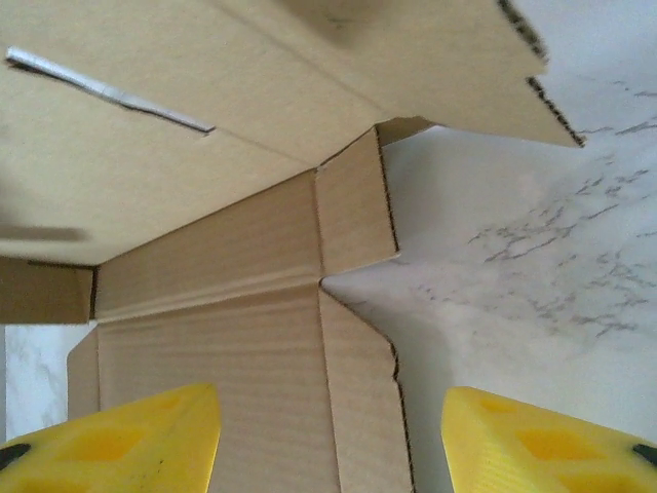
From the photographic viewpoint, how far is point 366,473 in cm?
15.4

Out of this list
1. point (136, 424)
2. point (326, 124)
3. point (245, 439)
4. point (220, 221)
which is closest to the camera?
point (136, 424)

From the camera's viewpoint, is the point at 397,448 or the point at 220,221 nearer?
the point at 397,448

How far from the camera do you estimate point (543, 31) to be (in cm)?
11.7

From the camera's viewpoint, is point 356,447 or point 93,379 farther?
point 93,379

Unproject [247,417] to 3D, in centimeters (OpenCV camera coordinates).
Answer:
(-4.1, 8.5, 20.4)

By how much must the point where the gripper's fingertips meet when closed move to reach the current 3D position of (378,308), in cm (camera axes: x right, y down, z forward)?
(1.8, -1.4, 6.0)

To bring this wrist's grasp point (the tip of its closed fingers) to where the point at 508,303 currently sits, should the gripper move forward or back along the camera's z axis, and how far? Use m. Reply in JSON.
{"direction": "forward", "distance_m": 0.028}

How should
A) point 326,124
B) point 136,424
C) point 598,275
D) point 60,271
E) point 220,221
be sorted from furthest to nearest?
1. point 60,271
2. point 220,221
3. point 326,124
4. point 598,275
5. point 136,424

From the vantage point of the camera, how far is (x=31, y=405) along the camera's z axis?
494 millimetres

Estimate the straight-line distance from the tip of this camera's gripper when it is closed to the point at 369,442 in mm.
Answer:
73

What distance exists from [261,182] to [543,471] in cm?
15.8

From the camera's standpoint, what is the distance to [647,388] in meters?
0.099

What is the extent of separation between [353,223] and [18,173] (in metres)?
0.134

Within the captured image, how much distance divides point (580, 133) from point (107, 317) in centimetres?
34.7

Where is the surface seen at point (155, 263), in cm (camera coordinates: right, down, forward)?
(-11.8, 0.9, 27.6)

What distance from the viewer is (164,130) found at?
135 millimetres

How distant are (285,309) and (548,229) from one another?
4.51 inches

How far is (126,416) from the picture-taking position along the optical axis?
0.074 metres

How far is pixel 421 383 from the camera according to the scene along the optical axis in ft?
0.459

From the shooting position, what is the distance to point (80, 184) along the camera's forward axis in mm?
175

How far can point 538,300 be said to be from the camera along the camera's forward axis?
0.116m

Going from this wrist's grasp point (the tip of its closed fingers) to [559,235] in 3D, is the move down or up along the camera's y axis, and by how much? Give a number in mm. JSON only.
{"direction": "up", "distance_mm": 40}

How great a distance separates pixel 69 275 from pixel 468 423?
359 mm

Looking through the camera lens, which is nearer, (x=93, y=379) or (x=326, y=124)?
(x=326, y=124)

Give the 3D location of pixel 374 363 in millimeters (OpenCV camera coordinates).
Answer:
(17, 43, 153)

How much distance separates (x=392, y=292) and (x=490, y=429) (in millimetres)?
81
